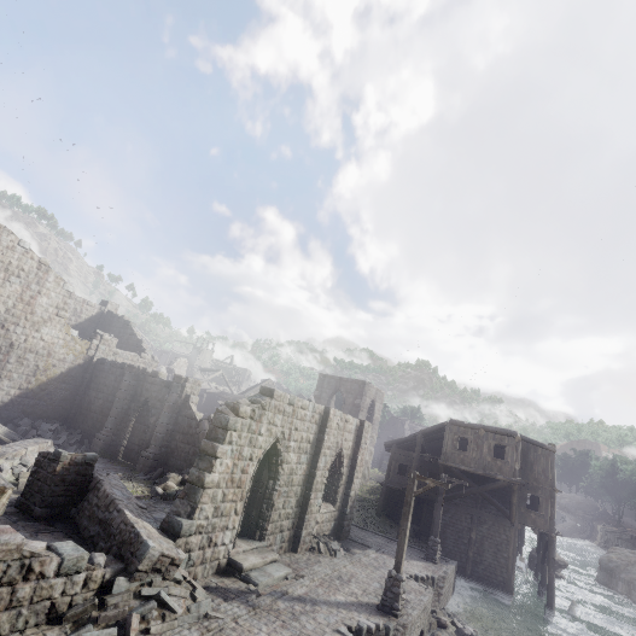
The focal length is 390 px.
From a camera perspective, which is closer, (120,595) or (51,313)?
(120,595)

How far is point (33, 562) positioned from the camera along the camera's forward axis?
323 inches

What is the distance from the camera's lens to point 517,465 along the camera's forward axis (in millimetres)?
25204

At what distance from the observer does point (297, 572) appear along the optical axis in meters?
15.2

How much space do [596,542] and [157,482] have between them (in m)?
65.4

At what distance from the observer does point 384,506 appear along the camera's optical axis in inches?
1331

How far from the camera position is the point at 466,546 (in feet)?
86.6

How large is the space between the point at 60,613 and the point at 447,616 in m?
16.9

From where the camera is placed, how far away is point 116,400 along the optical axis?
25.8 m

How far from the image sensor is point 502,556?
998 inches

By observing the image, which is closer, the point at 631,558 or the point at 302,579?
the point at 302,579

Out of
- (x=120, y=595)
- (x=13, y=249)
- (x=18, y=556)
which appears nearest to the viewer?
(x=18, y=556)

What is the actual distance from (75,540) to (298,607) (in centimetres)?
718

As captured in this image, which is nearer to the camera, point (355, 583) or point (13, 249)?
point (355, 583)

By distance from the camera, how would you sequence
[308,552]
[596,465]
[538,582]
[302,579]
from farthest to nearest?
1. [596,465]
2. [538,582]
3. [308,552]
4. [302,579]

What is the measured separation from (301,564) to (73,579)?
32.3ft

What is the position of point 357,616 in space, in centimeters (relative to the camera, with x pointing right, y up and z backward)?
(132, -994, -1275)

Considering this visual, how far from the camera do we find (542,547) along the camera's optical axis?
28.6 metres

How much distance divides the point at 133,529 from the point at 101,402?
19.2 m

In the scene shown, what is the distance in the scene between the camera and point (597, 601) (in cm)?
3005

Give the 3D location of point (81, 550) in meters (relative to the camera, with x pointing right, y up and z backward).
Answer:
(-5.64, -5.58, -9.18)

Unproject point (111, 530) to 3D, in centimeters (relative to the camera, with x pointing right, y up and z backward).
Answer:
(-599, -620, -1118)

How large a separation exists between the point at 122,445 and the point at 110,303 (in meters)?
19.5
